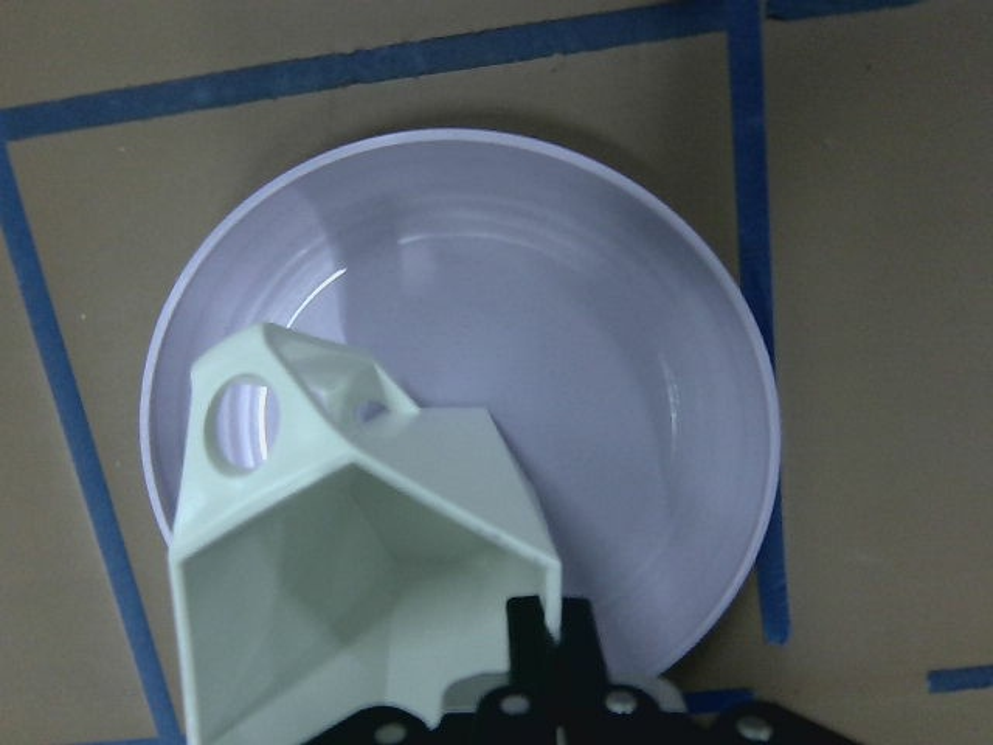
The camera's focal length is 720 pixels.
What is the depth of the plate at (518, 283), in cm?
21.9
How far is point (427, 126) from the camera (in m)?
0.221
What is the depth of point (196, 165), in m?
0.227
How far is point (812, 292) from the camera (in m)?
0.230
